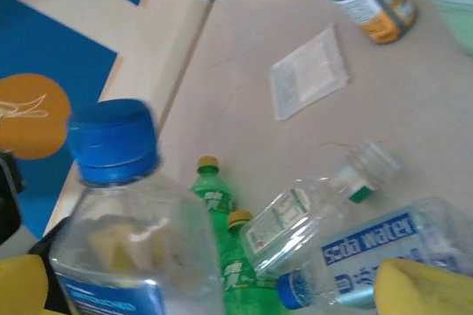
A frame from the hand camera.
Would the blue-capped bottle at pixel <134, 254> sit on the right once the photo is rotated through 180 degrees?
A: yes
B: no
A
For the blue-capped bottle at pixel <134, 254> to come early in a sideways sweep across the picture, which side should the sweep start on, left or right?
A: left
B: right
A
